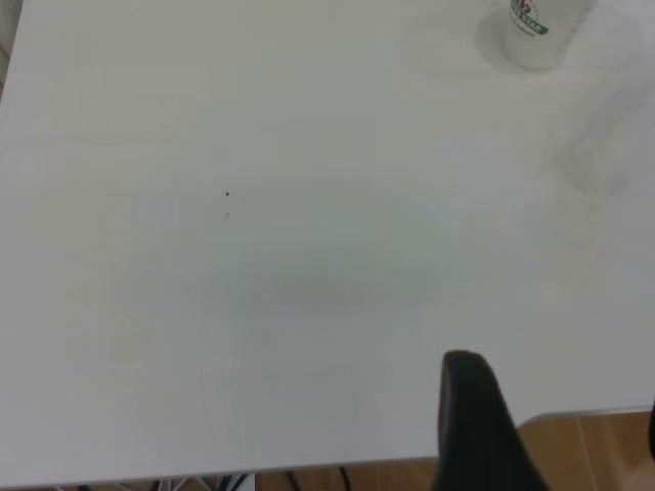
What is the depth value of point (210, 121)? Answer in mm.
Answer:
589 mm.
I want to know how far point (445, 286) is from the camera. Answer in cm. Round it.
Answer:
51 cm.
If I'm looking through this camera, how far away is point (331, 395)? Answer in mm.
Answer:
474 mm.
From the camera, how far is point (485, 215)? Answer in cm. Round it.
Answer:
54 cm.
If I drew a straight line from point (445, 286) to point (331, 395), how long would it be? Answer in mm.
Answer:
127 mm.
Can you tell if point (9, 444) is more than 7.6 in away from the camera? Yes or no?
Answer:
Yes.
